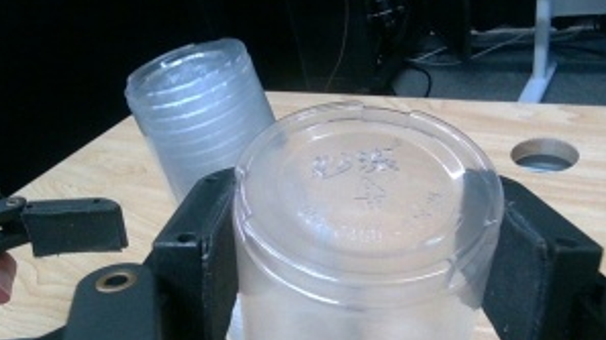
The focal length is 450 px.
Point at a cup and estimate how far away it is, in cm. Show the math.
Pixel: (368, 208)
Edges: (238, 264), (487, 268)
Span in pixels = sqrt((487 - 238)**2 + (268 - 264)**2) = 249 px
True span ~ 4.5 cm
Depth = focal length * true span / span in pixels = 450 * 4.5 / 249 = 8.1 cm
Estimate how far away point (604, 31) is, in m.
1.819
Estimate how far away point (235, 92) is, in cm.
16.4
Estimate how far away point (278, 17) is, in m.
1.596
